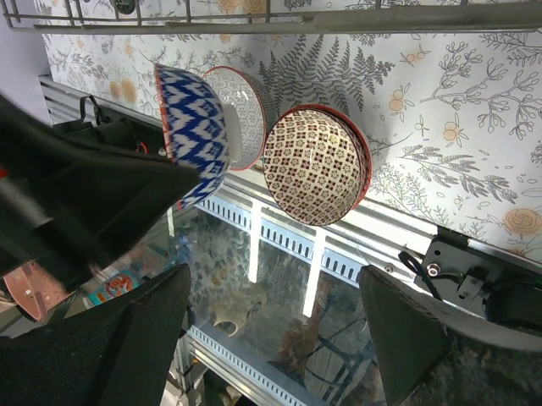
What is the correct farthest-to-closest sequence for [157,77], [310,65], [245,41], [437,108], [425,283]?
1. [245,41]
2. [310,65]
3. [437,108]
4. [157,77]
5. [425,283]

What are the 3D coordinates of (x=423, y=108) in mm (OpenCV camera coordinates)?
(143, -94, 315)

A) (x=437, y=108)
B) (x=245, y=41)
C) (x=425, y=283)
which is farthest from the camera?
(x=245, y=41)

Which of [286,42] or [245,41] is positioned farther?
[245,41]

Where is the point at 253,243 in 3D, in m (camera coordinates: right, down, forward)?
(-0.032, 0.057, 0.528)

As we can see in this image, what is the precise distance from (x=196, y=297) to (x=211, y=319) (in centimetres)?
5.6

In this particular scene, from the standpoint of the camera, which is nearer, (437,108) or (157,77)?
(157,77)

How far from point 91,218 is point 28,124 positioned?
0.054 m

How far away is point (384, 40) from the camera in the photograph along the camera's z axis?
310 mm

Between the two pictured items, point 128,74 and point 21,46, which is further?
point 21,46

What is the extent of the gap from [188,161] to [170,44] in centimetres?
32.0

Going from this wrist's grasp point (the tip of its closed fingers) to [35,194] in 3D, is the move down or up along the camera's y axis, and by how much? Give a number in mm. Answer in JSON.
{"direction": "up", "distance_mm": 24}

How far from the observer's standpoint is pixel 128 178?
189 mm

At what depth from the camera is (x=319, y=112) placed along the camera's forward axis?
30.3 cm

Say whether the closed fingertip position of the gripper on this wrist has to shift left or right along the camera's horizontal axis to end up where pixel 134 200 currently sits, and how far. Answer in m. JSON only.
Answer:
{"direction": "left", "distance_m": 0.083}

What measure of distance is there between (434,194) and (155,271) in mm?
313

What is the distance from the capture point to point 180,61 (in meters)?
0.462

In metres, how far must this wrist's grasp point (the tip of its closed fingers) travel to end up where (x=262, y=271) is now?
0.404

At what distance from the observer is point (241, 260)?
0.563 meters

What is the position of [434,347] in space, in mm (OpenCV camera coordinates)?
(34, 30, 70)

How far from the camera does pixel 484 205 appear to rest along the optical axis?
0.318 metres

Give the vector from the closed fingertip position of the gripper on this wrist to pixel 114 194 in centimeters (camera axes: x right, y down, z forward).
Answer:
(-8.9, -2.5, 3.7)

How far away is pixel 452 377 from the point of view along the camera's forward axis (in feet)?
0.209

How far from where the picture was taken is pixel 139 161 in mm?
198

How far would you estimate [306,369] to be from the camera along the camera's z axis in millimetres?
582

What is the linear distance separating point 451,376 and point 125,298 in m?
0.076

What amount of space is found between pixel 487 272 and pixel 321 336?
0.921 feet
